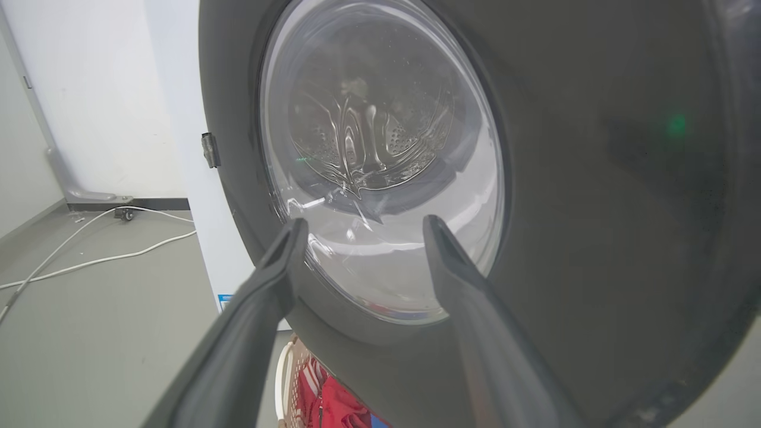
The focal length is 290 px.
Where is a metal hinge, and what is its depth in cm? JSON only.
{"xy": [207, 138], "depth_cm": 39.0}
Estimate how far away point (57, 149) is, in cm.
91.8
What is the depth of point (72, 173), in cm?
96.7
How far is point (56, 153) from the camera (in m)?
0.917
